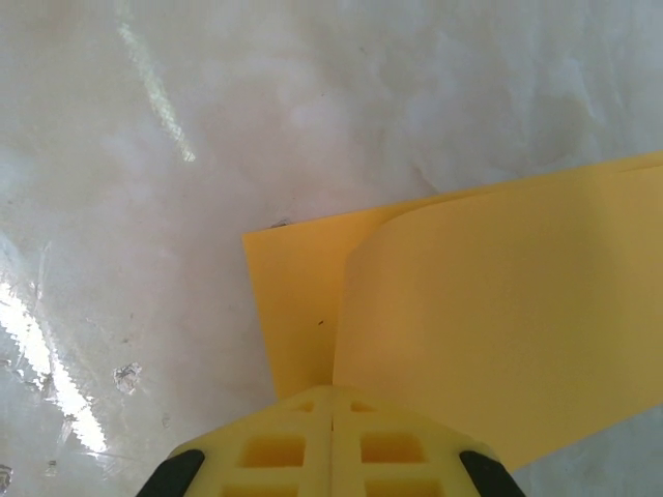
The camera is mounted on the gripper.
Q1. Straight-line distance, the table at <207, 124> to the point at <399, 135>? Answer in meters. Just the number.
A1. 0.051

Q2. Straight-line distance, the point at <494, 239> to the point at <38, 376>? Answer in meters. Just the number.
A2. 0.125

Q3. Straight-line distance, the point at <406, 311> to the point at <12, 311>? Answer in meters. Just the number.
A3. 0.097

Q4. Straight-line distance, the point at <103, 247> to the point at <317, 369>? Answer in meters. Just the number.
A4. 0.064

